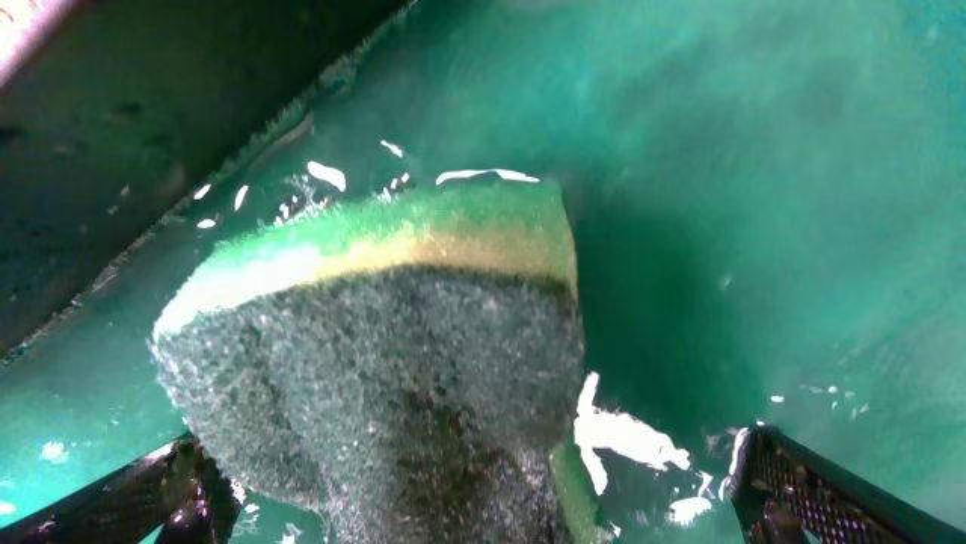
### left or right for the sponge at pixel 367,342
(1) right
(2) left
2

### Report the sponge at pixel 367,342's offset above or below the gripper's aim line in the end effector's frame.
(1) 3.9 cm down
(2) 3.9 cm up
2

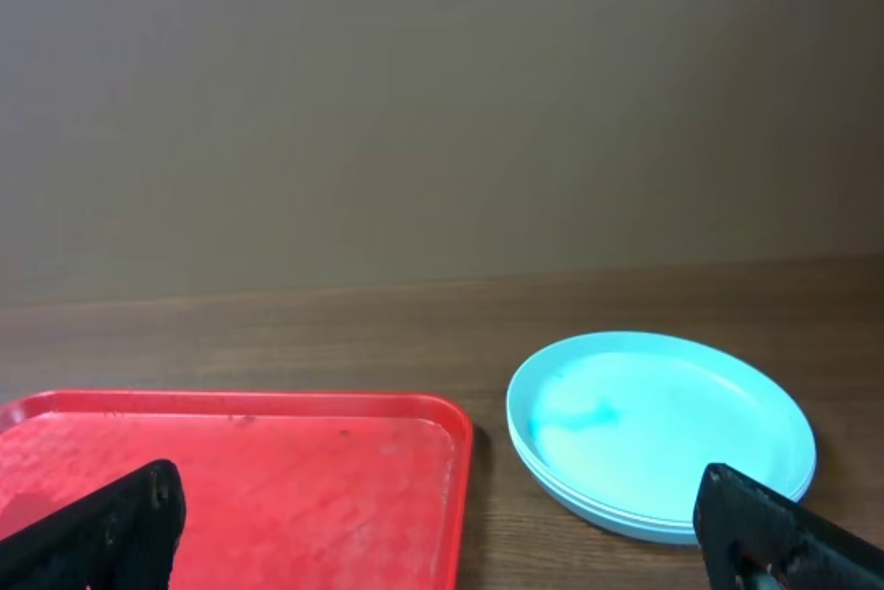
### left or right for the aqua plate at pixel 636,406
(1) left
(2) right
2

